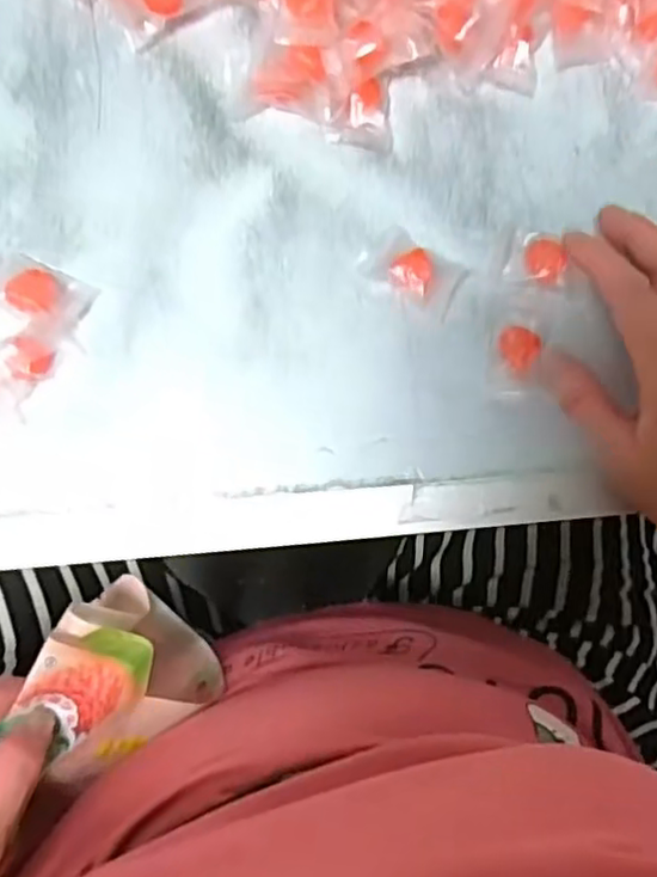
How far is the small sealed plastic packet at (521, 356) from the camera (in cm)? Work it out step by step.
Opposite edges: (524, 315), (504, 399)
Physical size ≈ 4.2 cm
Size in pixels = √((524 − 504)² + (399 − 315)²) = 86 px
Focal length ≈ 780 px
Distance = focal length × physical size ÷ size in pixels = 780 × 4.2 ÷ 86 = 38.1 cm
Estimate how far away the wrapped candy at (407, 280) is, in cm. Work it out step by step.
Opposite edges: (363, 253), (454, 307)
Physical size ≈ 5.2 cm
Size in pixels = √((454 − 363)² + (307 − 253)²) = 106 px
Distance = focal length × physical size ÷ size in pixels = 780 × 5.2 ÷ 106 = 38.3 cm
